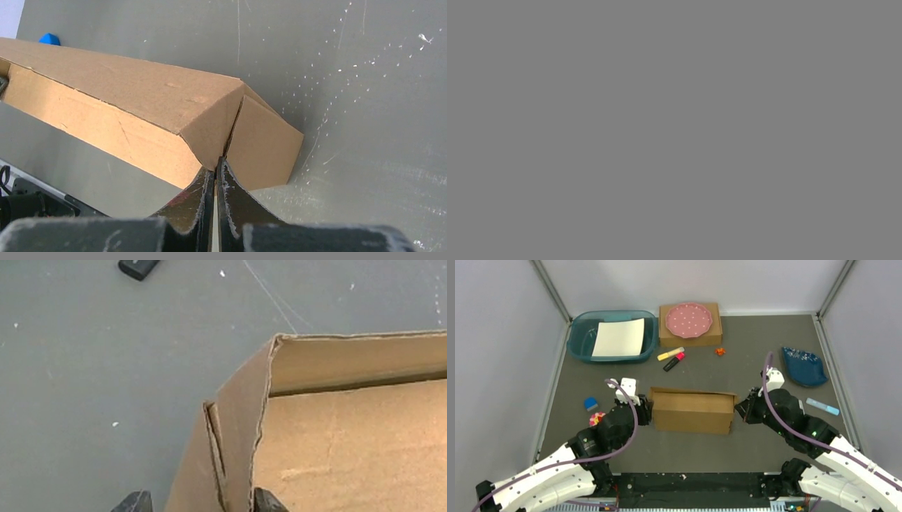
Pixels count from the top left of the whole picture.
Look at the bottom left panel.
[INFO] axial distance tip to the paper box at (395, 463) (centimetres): 1.5
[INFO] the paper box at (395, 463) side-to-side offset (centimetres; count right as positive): 6.2
